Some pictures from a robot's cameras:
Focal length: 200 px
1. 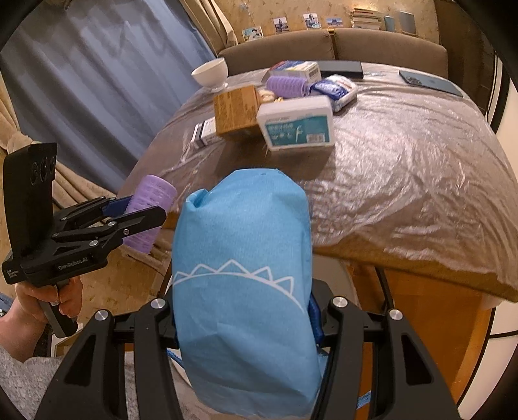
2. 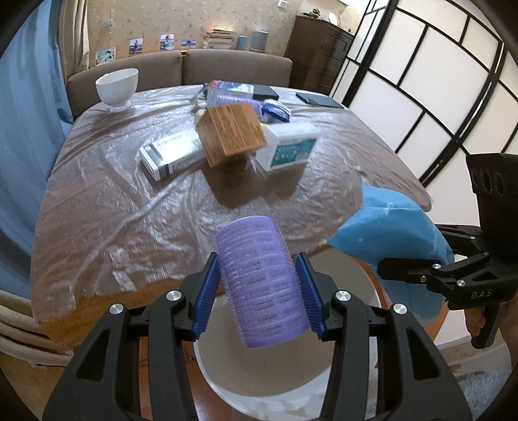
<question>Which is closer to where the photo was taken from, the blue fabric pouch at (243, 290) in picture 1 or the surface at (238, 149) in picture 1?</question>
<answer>blue fabric pouch at (243, 290) in picture 1</answer>
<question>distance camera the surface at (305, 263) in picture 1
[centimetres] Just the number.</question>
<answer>8.2</answer>
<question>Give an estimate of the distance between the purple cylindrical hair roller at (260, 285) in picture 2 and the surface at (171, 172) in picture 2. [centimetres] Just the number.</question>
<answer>16.9</answer>
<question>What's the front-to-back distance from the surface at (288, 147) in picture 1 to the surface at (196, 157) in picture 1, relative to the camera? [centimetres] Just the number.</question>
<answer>5.2</answer>
